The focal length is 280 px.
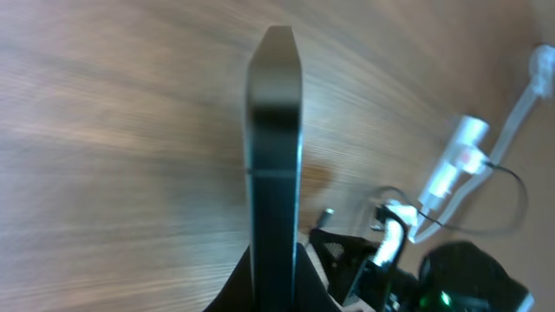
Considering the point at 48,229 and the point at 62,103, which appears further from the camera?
the point at 48,229

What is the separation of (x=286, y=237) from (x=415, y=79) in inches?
16.67

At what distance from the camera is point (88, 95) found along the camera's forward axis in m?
0.19

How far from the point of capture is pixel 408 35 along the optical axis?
35.7cm

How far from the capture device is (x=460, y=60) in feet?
1.51

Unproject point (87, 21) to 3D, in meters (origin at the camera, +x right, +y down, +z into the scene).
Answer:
(-0.118, -0.084, 0.172)

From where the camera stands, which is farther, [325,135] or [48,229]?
[325,135]

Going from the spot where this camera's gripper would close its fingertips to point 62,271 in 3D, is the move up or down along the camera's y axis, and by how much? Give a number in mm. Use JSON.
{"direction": "down", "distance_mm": 59}

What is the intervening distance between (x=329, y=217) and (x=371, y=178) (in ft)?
0.31

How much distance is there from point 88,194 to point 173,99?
9.7 cm

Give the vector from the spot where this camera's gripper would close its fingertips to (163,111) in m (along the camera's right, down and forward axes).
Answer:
(-0.089, -0.070, 0.125)

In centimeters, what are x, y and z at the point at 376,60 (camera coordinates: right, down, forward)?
(12.0, -11.8, 34.0)

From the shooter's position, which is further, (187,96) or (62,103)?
(187,96)

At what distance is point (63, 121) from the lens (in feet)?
0.61

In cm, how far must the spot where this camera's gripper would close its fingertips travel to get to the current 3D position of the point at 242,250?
26.1

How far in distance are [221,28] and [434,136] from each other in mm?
452

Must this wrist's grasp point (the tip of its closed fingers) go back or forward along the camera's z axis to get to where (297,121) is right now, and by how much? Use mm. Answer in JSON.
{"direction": "back", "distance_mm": 49}

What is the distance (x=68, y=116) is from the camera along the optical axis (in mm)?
186

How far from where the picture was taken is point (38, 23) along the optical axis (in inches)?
6.32

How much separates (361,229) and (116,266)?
15.24 inches

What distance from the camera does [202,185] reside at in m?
0.27

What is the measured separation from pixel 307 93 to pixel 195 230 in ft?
0.60

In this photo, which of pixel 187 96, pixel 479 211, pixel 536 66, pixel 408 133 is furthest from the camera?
pixel 479 211

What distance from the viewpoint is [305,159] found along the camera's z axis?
33.8 centimetres

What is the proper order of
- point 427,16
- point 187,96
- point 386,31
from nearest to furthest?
point 187,96, point 386,31, point 427,16

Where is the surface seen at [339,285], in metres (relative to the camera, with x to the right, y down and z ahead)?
(0.073, 0.152, 0.331)

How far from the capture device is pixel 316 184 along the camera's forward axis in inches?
14.59
